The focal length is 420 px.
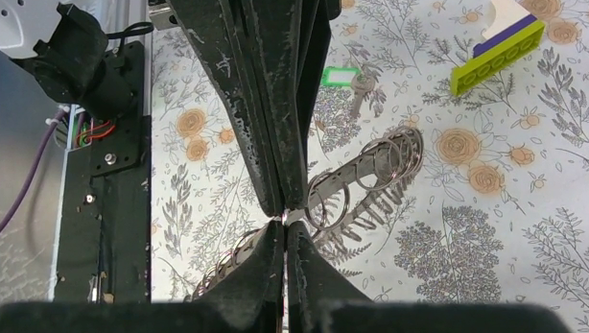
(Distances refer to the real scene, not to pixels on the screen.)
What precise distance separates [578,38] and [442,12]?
0.14 metres

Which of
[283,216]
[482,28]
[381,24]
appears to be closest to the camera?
[283,216]

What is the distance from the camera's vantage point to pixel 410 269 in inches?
14.42

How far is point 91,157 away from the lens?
518mm

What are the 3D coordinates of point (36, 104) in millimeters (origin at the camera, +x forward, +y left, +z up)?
(603, 379, 91)

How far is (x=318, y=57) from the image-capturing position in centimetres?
16.3

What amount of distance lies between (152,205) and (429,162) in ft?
1.00

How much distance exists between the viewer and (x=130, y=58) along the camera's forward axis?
1.882ft

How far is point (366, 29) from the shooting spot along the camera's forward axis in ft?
1.60

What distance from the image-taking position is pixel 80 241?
0.47 m

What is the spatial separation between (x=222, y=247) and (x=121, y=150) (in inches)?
7.56

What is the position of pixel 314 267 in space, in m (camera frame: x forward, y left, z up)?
(0.098, -0.005, -0.024)

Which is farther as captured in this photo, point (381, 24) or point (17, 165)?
point (17, 165)

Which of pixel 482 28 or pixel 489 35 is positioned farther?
pixel 482 28

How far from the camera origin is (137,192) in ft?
1.59

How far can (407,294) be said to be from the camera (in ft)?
1.18

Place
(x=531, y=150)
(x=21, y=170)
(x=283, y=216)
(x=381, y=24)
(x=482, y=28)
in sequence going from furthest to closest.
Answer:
(x=21, y=170) → (x=381, y=24) → (x=482, y=28) → (x=531, y=150) → (x=283, y=216)

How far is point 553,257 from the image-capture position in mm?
339

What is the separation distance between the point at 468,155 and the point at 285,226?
0.31 metres

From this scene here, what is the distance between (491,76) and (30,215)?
0.56m

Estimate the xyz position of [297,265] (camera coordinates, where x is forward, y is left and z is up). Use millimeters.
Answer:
(100, -1, -24)

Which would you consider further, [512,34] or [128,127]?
[128,127]
